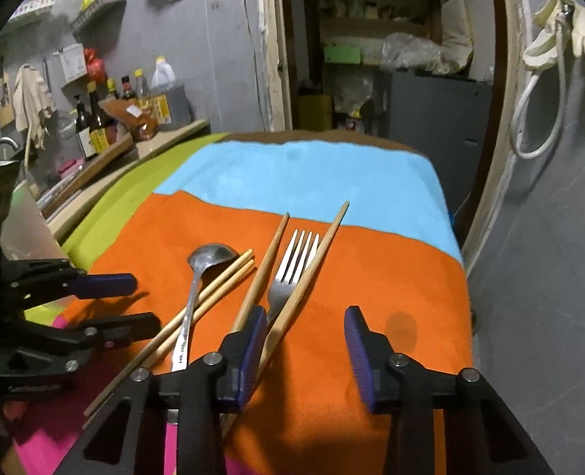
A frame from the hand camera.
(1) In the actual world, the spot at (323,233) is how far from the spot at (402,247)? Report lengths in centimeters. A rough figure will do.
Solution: Around 7 cm.
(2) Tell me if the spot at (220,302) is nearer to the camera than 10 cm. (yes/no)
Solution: No
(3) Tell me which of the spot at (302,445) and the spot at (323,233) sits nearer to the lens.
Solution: Closer: the spot at (302,445)
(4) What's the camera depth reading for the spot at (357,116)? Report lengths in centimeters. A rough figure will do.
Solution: About 158 cm.
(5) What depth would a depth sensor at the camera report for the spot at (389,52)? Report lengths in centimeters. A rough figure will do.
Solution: Around 81 cm.
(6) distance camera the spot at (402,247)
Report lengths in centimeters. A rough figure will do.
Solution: It's about 19 cm away.
